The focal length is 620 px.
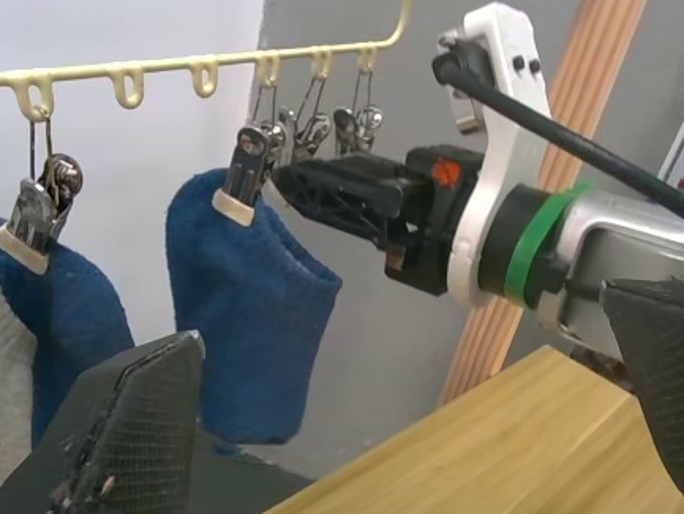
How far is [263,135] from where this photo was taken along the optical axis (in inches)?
10.37

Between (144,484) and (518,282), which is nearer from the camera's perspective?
(144,484)

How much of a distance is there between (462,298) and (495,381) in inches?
14.17

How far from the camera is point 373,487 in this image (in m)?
0.433

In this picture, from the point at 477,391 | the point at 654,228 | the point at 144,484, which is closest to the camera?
the point at 144,484

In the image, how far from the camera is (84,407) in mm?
76

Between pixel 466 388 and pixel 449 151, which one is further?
pixel 466 388

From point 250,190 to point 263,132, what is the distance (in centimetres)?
2.5

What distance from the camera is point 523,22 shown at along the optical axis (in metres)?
0.244

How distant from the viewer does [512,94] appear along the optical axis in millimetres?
237

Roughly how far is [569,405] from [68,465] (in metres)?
0.595

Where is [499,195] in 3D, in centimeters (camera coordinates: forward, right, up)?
(24.6, 6.2, 2.4)

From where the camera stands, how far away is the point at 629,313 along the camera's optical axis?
101 mm

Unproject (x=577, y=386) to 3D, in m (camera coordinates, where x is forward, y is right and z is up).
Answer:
(0.625, 0.242, -0.132)

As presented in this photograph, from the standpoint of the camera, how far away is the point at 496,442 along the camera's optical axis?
0.512 metres

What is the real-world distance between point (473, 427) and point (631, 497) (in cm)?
13.8

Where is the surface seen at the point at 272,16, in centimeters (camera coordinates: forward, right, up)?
(95.0, -10.4, 35.9)

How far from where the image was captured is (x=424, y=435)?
497 millimetres

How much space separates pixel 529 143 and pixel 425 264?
2.59 inches

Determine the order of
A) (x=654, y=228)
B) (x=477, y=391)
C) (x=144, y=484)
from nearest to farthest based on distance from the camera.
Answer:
(x=144, y=484)
(x=654, y=228)
(x=477, y=391)

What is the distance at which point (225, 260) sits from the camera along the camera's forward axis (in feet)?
0.963

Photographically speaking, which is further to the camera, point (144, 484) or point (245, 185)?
point (245, 185)

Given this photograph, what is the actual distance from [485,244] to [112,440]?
0.199m
